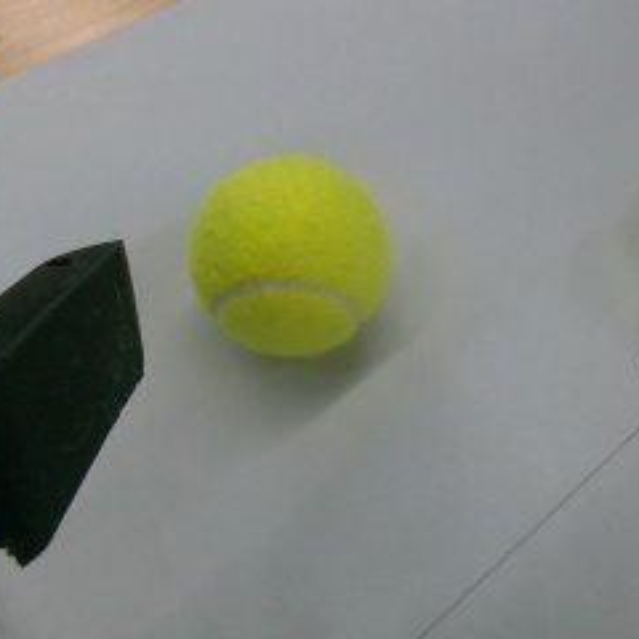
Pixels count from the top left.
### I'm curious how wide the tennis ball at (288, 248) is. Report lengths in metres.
0.062 m

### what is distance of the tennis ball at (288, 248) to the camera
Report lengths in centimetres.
16.4 cm

